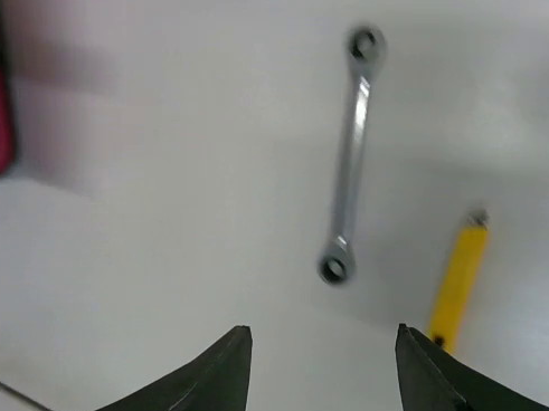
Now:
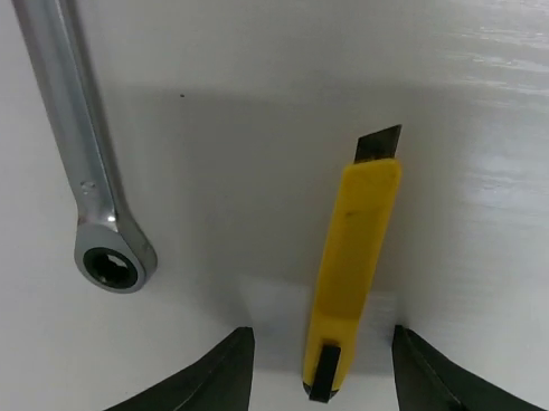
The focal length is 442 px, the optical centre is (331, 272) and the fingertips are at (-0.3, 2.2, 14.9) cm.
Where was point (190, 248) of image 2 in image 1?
[375, 268]
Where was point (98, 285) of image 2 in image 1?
[324, 278]
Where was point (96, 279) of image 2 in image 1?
[324, 274]
